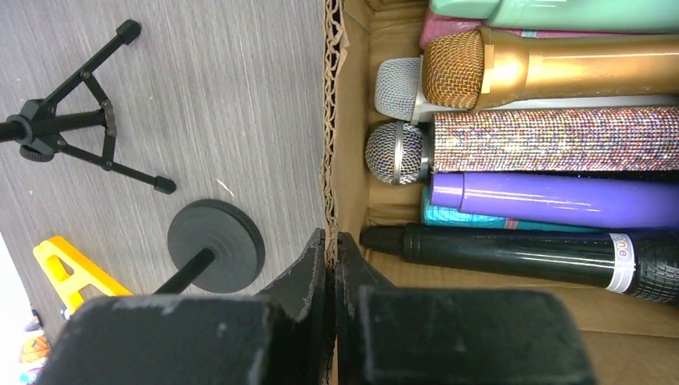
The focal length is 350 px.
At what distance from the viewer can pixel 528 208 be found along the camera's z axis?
0.762 feet

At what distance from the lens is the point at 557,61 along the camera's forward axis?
197 mm

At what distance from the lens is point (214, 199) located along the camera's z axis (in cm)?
36.3

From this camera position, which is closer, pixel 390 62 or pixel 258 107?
pixel 390 62

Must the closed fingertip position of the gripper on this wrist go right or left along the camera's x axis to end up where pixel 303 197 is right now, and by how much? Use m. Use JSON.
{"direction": "left", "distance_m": 0.033}

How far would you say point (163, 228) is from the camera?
1.277 ft

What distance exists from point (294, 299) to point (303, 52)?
264mm

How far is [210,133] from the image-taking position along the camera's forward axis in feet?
1.115

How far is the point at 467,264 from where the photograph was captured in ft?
0.827

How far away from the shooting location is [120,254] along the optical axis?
415 mm

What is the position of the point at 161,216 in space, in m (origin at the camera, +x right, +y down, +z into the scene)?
(-0.199, 0.025, 0.384)

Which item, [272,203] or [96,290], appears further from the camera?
[96,290]

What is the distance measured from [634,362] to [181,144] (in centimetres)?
39.1

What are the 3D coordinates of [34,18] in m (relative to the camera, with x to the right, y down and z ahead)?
(-0.297, -0.170, 0.334)

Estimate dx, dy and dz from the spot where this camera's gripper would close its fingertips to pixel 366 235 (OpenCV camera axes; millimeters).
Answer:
(25, 16, 131)

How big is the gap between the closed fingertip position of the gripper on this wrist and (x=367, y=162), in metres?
0.131

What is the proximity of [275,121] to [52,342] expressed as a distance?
1.581ft

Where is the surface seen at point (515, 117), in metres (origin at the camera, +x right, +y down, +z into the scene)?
(0.111, -0.048, 0.217)

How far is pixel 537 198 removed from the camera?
229 mm

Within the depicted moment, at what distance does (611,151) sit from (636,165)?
0.020 meters

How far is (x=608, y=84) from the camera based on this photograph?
200 mm

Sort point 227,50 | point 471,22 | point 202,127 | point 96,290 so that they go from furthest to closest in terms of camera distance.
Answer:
point 96,290 > point 202,127 > point 227,50 > point 471,22

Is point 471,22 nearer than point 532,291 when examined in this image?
No

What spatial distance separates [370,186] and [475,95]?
0.119 metres

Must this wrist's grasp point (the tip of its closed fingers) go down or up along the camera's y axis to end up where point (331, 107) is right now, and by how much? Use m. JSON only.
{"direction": "up", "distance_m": 0.046}

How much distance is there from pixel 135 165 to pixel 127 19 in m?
0.142

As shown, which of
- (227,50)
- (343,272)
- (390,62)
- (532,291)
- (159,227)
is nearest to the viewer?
(532,291)
